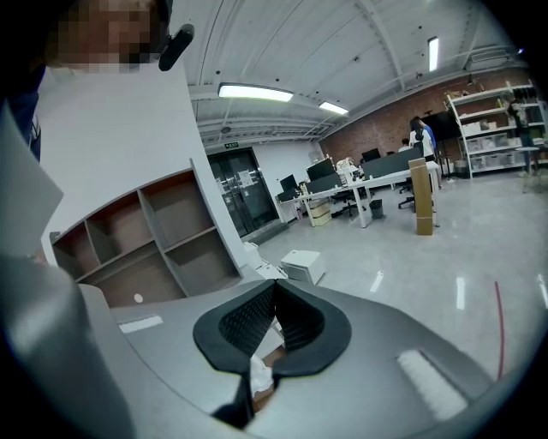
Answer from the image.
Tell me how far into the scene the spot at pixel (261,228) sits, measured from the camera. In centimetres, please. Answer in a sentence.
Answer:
In this image, the depth of the spot at pixel (261,228) is roughly 365.0cm.
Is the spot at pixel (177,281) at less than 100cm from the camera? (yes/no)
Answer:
Yes
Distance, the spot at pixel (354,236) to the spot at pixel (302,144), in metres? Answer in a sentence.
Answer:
Measured in 3D, the distance from the spot at pixel (354,236) to the spot at pixel (302,144) is 4.031m.
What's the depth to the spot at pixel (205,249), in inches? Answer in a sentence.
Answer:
The z-distance from the camera to the spot at pixel (205,249) is 23.7in.
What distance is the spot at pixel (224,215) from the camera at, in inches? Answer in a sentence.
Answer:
The depth of the spot at pixel (224,215) is 26.0in.
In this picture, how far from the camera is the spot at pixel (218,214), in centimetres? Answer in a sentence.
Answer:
The spot at pixel (218,214) lies at roughly 64.3cm from the camera.
